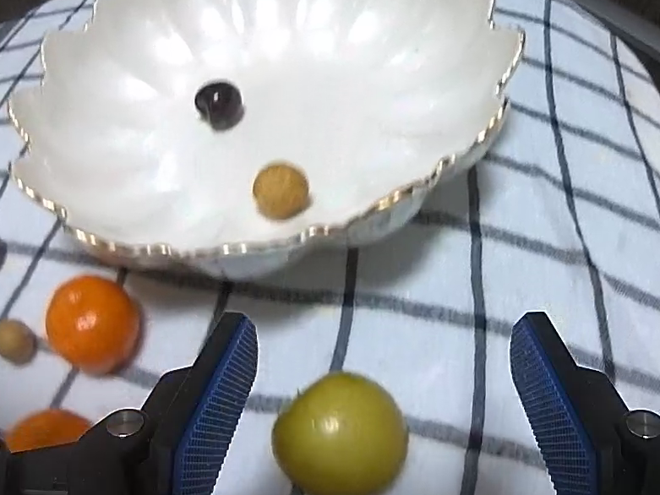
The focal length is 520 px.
Prompt: Who is nearer to the camera, the white scalloped bowl at [106, 106] or the tan longan at [279, 193]?
Response: tan longan

Prompt: Report the depth value at the checked cloth at [587, 190]. Measure in m. Digits only.
Response: 0.267

Prompt: How do the dark grape at [218, 104] and the green fruit at [340, 438] compare, which is closer to the camera?
Response: green fruit

Prompt: Kindly provide the distance between the dark grape at [218, 104] and the checked cloth at [587, 190]. Measure in m. Digits only.
Response: 0.212

Prompt: Teleop here, how wide is the tan longan at [279, 193] so I can set the jaws? Measure in m. Digits only.
Response: 0.028

